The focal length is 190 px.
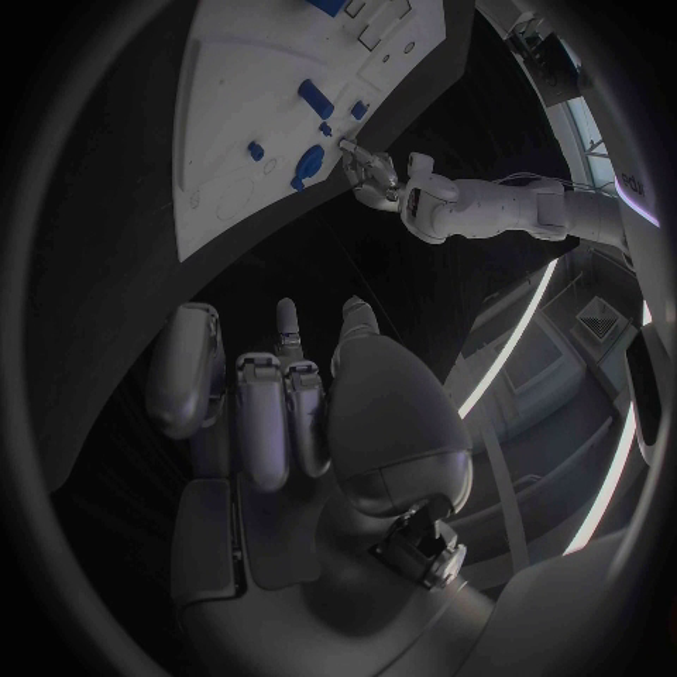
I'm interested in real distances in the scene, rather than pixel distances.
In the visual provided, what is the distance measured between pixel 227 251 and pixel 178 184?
0.184 m

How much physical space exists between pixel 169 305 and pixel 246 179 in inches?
7.42

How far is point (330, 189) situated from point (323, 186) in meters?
0.072

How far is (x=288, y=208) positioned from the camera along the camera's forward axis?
1.213 feet

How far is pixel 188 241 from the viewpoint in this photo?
179mm

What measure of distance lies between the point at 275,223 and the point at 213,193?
0.231 m

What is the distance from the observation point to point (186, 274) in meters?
0.225

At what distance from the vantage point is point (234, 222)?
0.236 meters

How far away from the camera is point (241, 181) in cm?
18.3

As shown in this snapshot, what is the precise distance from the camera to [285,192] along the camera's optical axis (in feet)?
0.970

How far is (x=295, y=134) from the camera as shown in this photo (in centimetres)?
18.2

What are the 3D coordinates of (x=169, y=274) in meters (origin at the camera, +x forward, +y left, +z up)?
(0.186, 0.207, 0.064)

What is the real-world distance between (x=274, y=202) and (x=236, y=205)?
94mm

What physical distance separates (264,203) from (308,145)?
0.100 metres

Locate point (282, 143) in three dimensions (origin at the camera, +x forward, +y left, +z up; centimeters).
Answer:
(17.9, 5.9, 18.6)

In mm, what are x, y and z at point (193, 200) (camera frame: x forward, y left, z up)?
(146, 142, 112)

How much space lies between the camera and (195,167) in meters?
0.111

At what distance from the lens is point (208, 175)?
0.129 m
